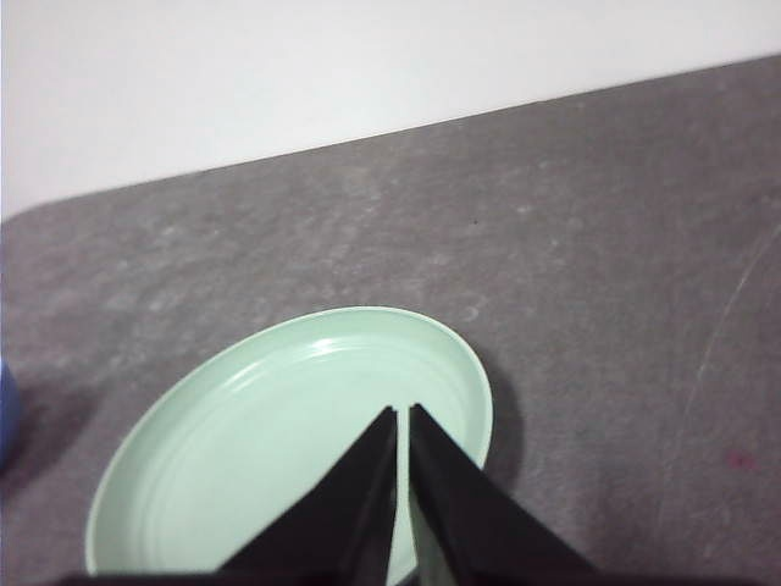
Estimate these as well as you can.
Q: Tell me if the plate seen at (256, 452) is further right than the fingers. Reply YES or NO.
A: NO
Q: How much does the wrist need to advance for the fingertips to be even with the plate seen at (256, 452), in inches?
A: 5.8 in.
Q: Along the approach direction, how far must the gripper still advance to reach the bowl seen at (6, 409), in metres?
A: About 0.192 m.
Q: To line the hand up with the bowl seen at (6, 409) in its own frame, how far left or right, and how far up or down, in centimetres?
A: You'd move 24.7 cm left and 12.2 cm down.
